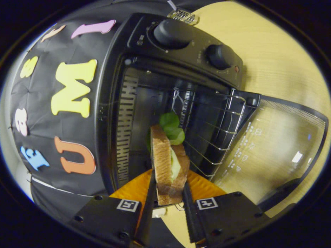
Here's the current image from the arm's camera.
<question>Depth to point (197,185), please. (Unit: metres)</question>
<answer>0.088 metres</answer>
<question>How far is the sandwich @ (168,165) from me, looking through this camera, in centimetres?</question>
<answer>9.6 centimetres</answer>
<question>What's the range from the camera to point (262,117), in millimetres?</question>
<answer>107 millimetres</answer>
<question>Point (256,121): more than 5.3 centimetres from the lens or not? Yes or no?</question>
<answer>yes</answer>
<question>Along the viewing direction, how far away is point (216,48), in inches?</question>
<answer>3.2 inches</answer>
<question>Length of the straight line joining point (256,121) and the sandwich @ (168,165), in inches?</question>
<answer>5.2 inches</answer>
